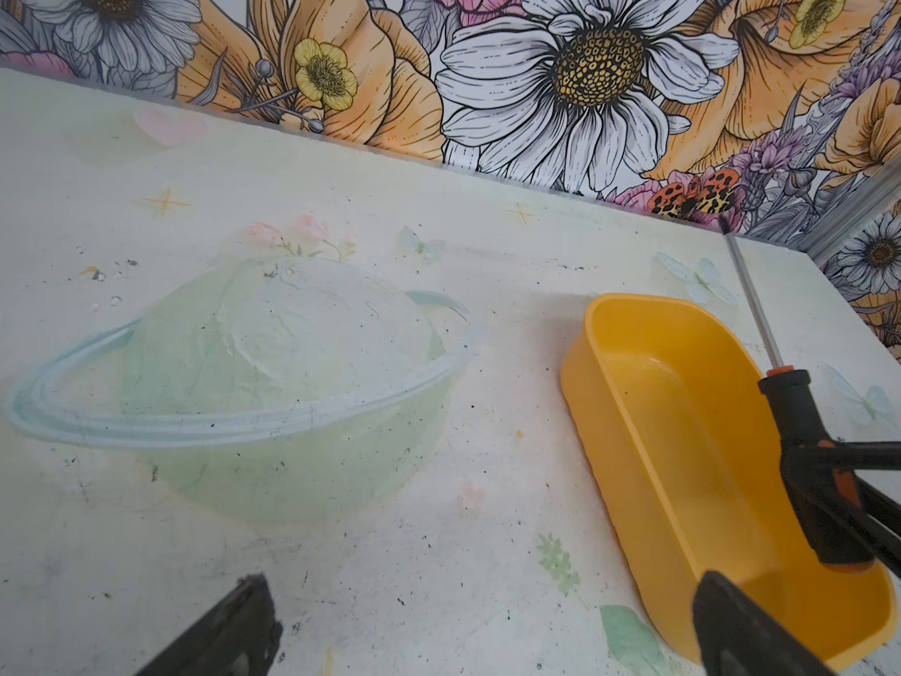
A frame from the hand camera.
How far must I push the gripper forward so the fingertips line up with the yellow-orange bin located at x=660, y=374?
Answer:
0.302 m.
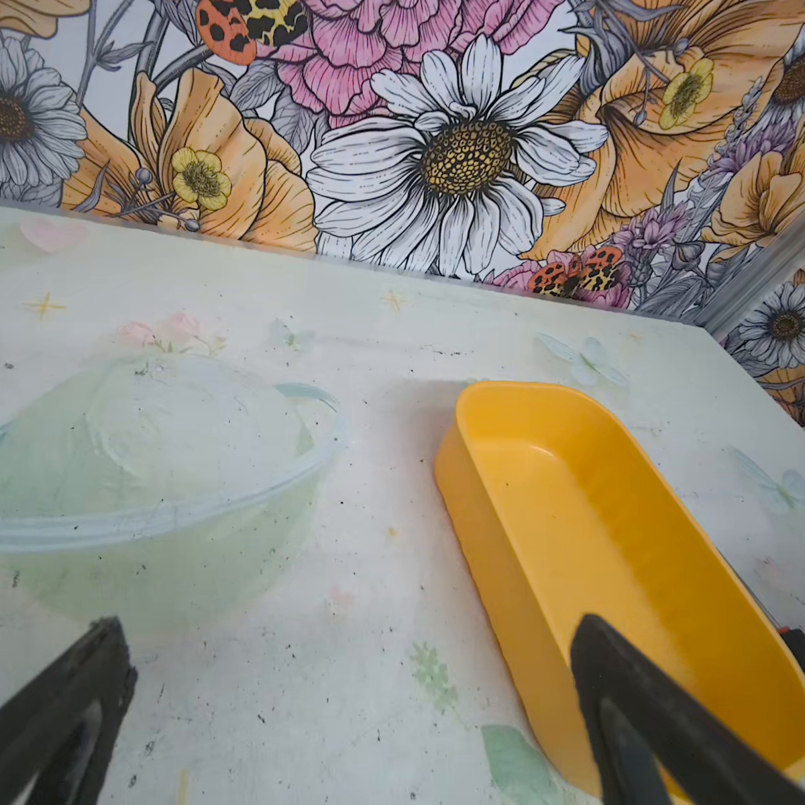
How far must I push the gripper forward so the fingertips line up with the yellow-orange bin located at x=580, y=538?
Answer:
0.216 m.
